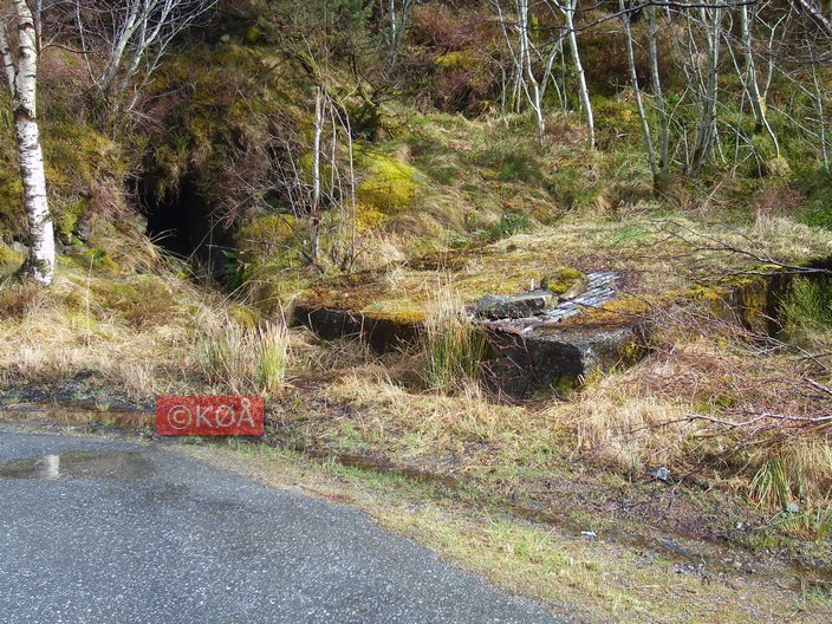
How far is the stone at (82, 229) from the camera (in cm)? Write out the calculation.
Opposite edges: (82, 216), (82, 242)
True span ≈ 34.8 cm
Apparent span = 242 - 216 = 26 px
Focal length ≈ 720 px
Depth = focal length · true span / apparent span = 720 · 34.8 / 26 = 963.7 cm
